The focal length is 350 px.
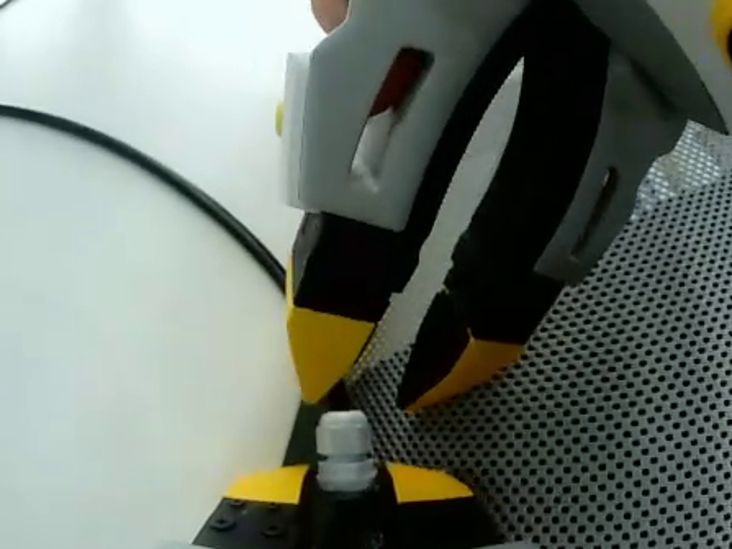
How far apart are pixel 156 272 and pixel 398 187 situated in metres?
0.092

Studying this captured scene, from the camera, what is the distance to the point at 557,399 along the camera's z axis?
9.5cm

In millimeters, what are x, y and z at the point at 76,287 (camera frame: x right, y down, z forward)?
(-100, 1, 90)

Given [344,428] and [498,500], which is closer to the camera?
[498,500]

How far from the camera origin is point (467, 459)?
101 mm

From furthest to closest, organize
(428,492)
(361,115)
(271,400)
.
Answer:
(271,400)
(428,492)
(361,115)

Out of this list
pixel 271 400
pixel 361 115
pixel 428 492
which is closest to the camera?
pixel 361 115

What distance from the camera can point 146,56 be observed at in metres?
0.156

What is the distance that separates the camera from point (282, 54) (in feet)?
0.710

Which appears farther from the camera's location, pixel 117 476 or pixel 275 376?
pixel 275 376

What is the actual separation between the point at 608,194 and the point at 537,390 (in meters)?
0.068

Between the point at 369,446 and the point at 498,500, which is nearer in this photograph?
the point at 498,500

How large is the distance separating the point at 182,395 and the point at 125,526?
49 millimetres

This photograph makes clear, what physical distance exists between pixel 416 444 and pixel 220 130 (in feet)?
0.551

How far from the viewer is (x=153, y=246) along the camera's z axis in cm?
11.2

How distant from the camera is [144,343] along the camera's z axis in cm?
9.5

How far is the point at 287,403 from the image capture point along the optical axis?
0.111 metres

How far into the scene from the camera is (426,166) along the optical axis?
0.064 meters

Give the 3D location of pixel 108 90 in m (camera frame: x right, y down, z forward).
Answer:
(-0.136, -0.106, 0.131)

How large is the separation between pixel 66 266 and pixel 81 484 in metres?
0.075

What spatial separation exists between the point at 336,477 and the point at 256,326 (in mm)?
60

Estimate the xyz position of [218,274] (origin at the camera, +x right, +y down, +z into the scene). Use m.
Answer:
(-0.054, -0.001, 0.120)

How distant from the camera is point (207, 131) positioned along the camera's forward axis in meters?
0.149
